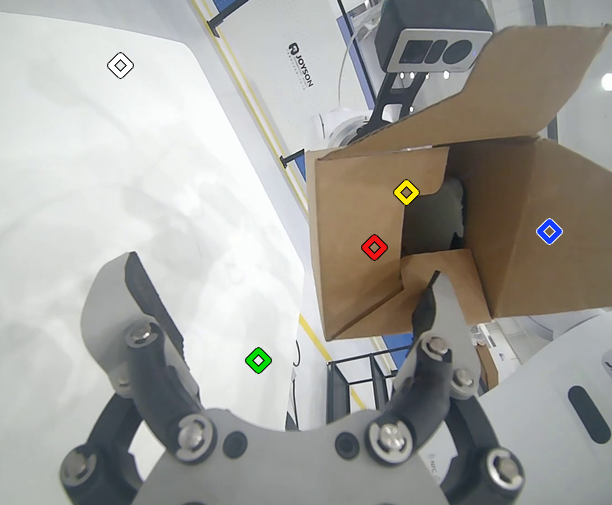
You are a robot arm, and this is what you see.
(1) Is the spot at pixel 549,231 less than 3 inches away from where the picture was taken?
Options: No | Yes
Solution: No
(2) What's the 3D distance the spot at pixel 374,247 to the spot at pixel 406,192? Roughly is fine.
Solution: 1 inch
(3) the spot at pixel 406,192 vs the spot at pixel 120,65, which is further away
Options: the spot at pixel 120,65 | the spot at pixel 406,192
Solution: the spot at pixel 120,65
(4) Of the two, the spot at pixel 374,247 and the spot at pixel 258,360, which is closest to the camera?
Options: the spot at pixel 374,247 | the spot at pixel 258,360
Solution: the spot at pixel 374,247
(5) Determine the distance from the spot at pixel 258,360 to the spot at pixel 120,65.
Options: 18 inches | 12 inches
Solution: 18 inches
